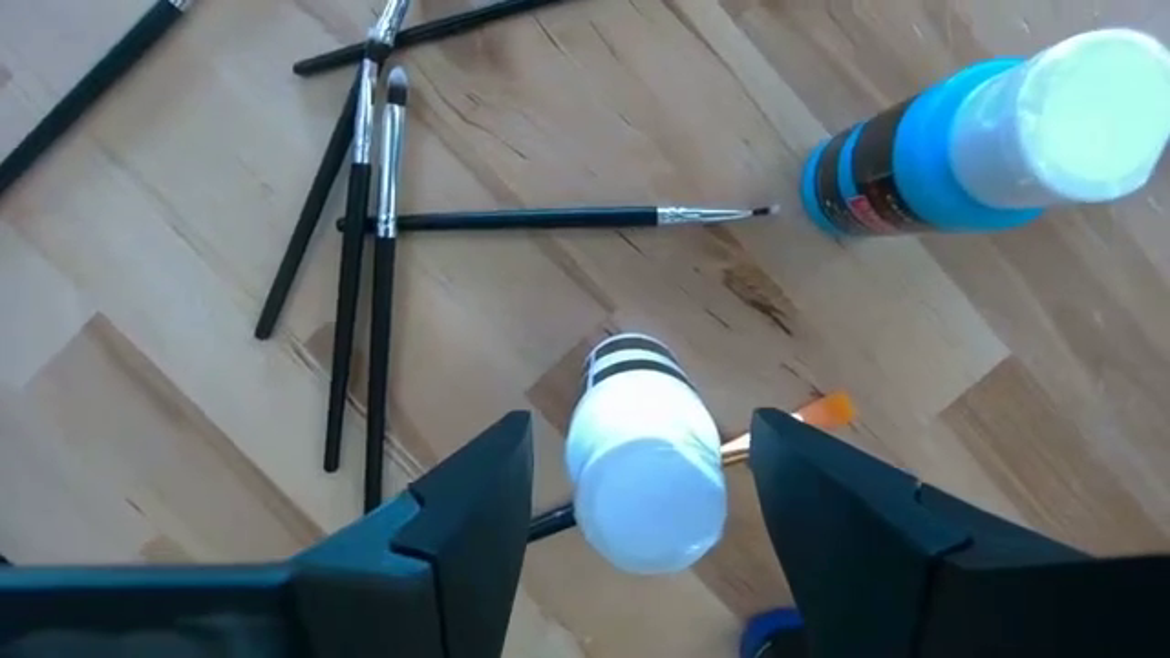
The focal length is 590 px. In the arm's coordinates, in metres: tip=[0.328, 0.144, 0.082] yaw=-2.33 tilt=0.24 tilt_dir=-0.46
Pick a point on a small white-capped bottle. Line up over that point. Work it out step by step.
Small white-capped bottle: at (637, 465)
Spot straight below the gripper: (654, 429)
Error right in the image: about -0.003 m
Error up in the image: about -0.004 m
Image right, in the arm's axes = (cos(yaw), sin(yaw)) = (cos(-2.33), sin(-2.33)) = (-0.688, -0.725)
Image up, in the arm's axes = (-sin(yaw), cos(yaw)) = (0.725, -0.688)
Move = error right * image right + error up * image up = -0.003 * (-0.688, -0.725) + (-0.004) * (0.725, -0.688) = (-0.001, 0.005) m
Goal = tip + move = (0.328, 0.144) + (-0.001, 0.005) = (0.327, 0.149) m
Distance to move = sqrt((-0.001)^2 + 0.005^2) = 0.005 m
Lined up already (within 0.02 m)? 0.005 < 0.02, so yes
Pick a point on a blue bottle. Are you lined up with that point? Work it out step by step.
Blue bottle: at (914, 165)
Spot straight below the gripper: (654, 429)
Error right in the image: about 0.055 m
Error up in the image: about 0.051 m
Image right, in the arm's axes = (cos(yaw), sin(yaw)) = (cos(-2.33), sin(-2.33)) = (-0.688, -0.725)
Image up, in the arm's axes = (-sin(yaw), cos(yaw)) = (0.725, -0.688)
Move = error right * image right + error up * image up = 0.055 * (-0.688, -0.725) + 0.051 * (0.725, -0.688) = (-0.001, -0.075) m
Goal = tip + move = (0.328, 0.144) + (-0.001, -0.075) = (0.327, 0.069) m
Distance to move = sqrt((-0.001)^2 + (-0.075)^2) = 0.075 m
Lined up (within 0.02 m)? 0.075 >= 0.02, so no
